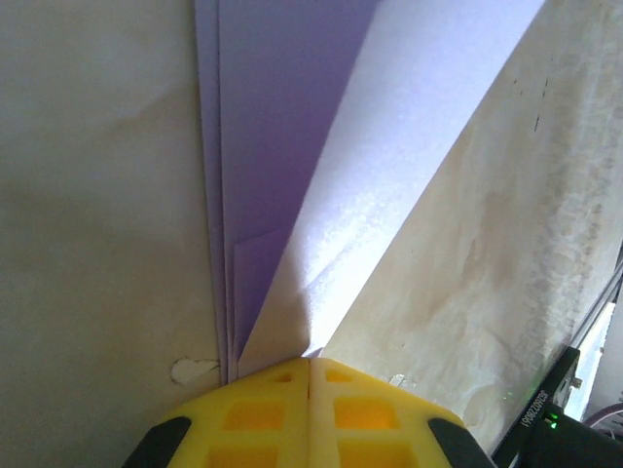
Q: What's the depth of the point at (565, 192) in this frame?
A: I'd estimate 8.5in.
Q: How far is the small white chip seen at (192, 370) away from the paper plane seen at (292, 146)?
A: The distance is about 1.8in.
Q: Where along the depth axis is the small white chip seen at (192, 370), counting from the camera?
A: 2.9in.
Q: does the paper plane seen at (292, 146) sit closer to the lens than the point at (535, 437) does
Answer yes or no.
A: Yes.
